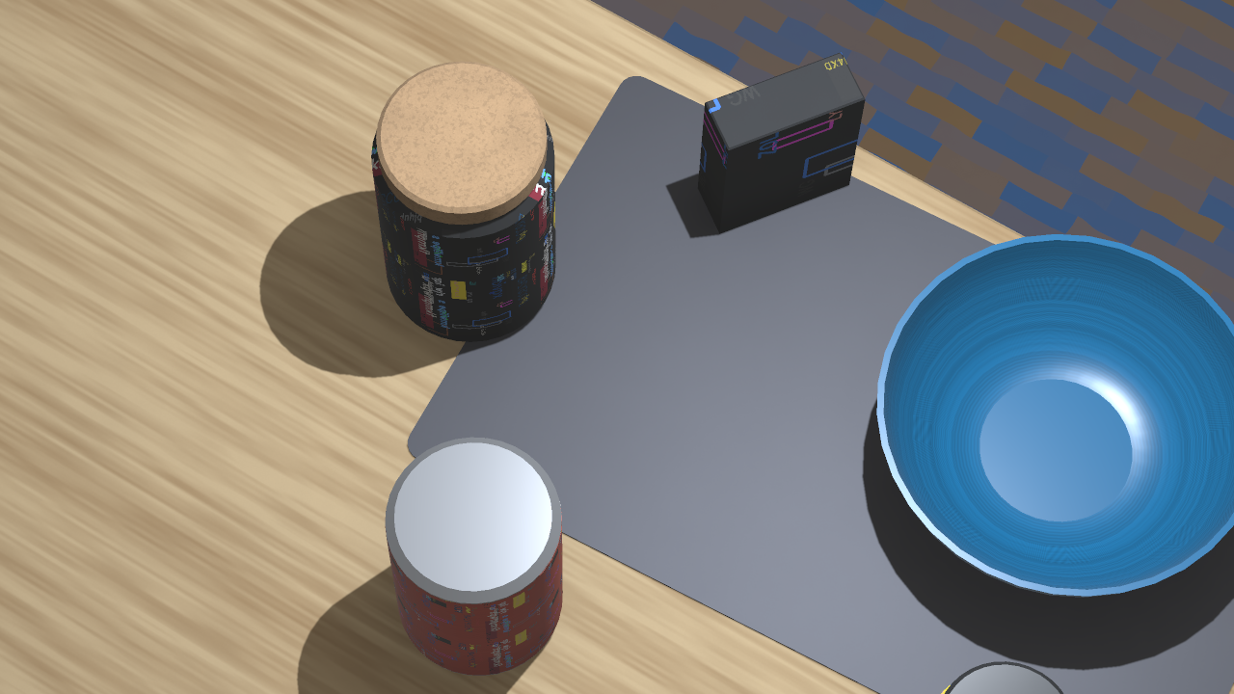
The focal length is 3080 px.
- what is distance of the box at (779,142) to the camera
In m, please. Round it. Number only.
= 1.4
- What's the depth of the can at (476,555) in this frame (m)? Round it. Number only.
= 1.3
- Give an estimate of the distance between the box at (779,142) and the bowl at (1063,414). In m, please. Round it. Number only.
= 0.2
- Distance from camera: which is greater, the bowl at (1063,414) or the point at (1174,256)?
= point at (1174,256)
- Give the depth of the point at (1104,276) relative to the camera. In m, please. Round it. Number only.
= 1.4
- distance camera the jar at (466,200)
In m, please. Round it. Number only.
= 1.3
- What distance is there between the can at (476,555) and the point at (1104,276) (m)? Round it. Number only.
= 0.3
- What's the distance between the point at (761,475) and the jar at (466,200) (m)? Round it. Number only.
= 0.2
